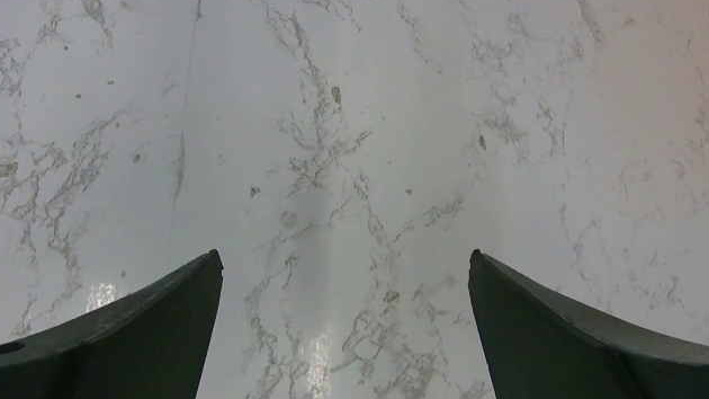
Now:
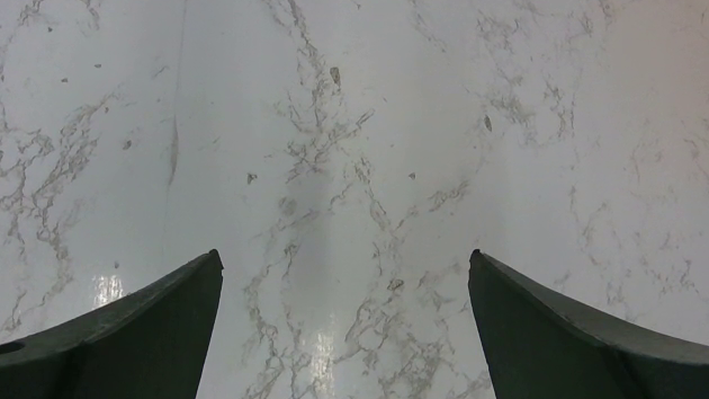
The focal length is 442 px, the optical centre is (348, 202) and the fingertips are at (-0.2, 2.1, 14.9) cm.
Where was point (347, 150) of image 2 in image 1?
[346, 166]
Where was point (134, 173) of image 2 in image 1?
[142, 185]
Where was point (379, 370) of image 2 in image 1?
[375, 379]
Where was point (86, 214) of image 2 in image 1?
[95, 224]
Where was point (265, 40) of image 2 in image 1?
[269, 60]
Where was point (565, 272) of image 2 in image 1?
[556, 286]
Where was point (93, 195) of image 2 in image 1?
[103, 206]
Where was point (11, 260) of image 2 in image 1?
[23, 268]
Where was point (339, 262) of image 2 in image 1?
[337, 273]
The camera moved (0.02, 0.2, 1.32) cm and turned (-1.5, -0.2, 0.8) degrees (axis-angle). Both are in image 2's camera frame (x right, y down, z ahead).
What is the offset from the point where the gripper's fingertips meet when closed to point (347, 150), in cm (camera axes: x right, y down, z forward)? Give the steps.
Same point in image 1: (346, 166)
Lens distortion: small
Corrected for the turn = (346, 166) rotated by (1.5, 0.2, -0.8) degrees = (347, 154)
Disparity in y = 154 − 150 = 4 px, too small to triangulate
Estimated depth ≈ 32.6 cm
Right of the camera = (x − centre x) × depth / focal length = (347 − 348) × 32.6 / 442 = -0.1 cm
Down from the camera = (y − centre y) × depth / focal length = (150 − 202) × 32.6 / 442 = -3.8 cm
From the fingertips = (right, down, depth) − fingertips = (-0.1, -3.8, 32.6) − (-0.2, 2.1, 14.9) = (0.1, -5.9, 17.7) cm
Is that point where the fingertips would close? no
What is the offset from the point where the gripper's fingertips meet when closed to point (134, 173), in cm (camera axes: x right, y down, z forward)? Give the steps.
Same point in image 1: (142, 185)
Lens distortion: small
Corrected for the turn = (142, 185) rotated by (1.5, 0.2, -0.8) degrees = (143, 176)
Disparity in x = 143 − 134 = 9 px, too small to triangulate
Estimated depth ≈ 29.2 cm
Right of the camera ≈ -14.3 cm
Down from the camera ≈ -2.0 cm
From the fingertips = (right, down, depth) − fingertips = (-14.3, -2.0, 29.2) − (-0.2, 2.1, 14.9) = (-14.1, -4.1, 14.3) cm
Is that point where the fingertips would close? no
